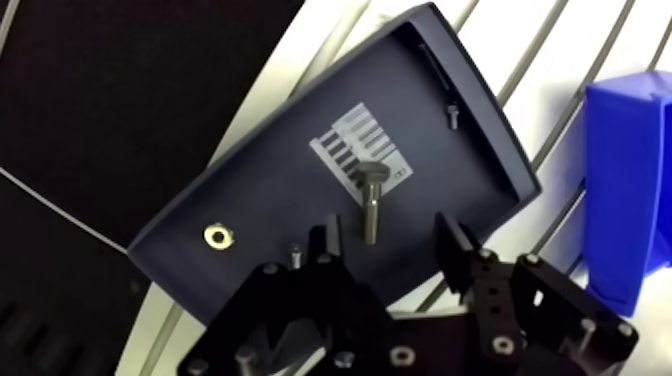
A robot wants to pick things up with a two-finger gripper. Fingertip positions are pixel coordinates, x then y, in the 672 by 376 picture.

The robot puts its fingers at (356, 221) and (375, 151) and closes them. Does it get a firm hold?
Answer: No

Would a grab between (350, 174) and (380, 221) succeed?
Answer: No

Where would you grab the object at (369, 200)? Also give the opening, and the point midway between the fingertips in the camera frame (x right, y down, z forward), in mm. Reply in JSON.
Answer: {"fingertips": [[336, 195], [395, 201]], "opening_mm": 35, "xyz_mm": [25, 4, 216]}

